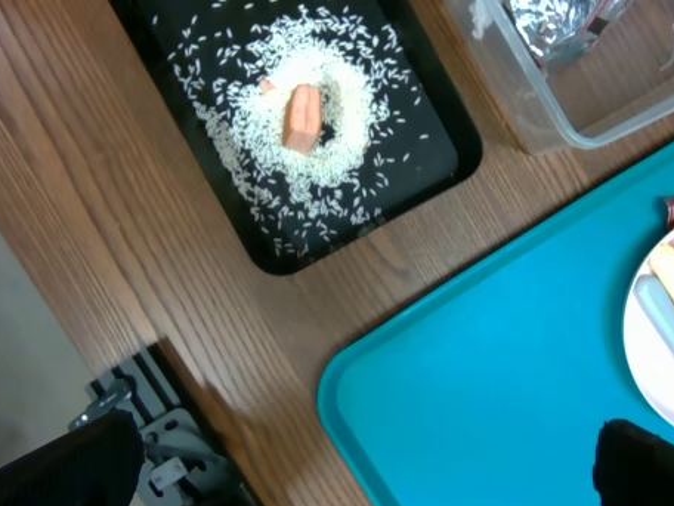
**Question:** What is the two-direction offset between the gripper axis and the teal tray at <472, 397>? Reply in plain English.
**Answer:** The alignment correction needed for the teal tray at <472, 397> in gripper coordinates is 83mm to the right and 192mm down.

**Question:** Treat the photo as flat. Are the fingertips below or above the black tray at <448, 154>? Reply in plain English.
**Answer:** The fingertips appear below the black tray at <448, 154> in the photo.

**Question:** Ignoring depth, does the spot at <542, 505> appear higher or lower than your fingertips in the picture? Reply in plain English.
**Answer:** In the picture, the spot at <542, 505> appears lower than the fingertips.

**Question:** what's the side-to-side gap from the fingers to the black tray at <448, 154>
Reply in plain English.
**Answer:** Taken left-right from the claw, the black tray at <448, 154> is located 62mm to the right.

